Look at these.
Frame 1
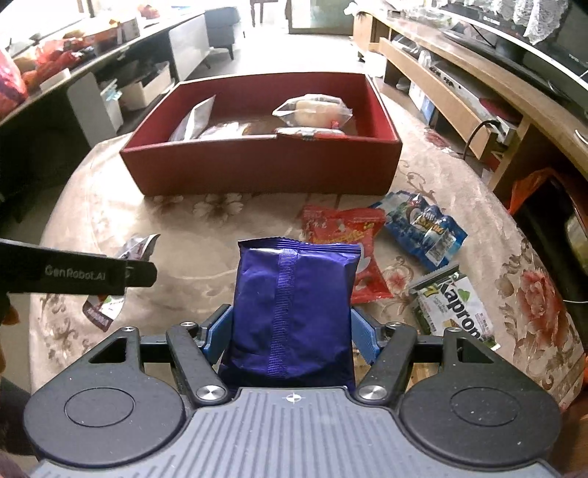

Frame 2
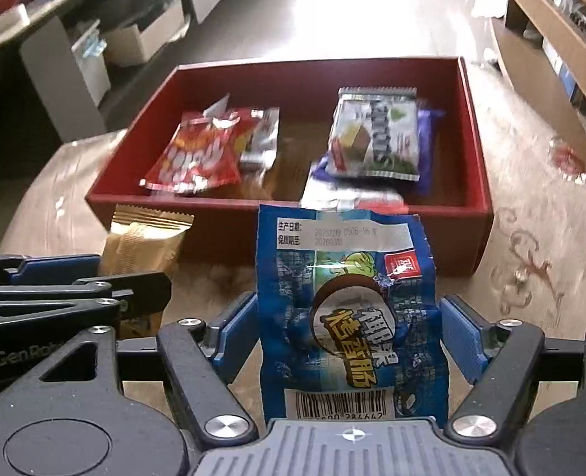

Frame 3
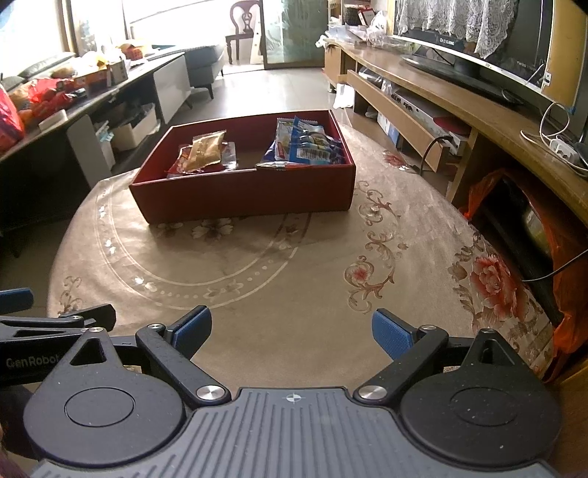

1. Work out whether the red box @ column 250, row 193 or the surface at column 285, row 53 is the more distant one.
the surface at column 285, row 53
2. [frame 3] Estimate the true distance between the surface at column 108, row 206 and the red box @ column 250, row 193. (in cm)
26.5 centimetres
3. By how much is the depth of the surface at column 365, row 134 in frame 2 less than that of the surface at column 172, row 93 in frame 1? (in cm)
5.4 centimetres
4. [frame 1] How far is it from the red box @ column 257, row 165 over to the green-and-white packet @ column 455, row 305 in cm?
20.7 centimetres
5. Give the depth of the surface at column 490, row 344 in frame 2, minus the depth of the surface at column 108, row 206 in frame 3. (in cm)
-28.6 centimetres
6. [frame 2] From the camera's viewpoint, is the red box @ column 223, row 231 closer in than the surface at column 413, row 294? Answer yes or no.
no
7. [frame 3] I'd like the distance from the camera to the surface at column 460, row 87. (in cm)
47.9 centimetres
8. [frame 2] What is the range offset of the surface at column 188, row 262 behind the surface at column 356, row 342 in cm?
19.2 centimetres
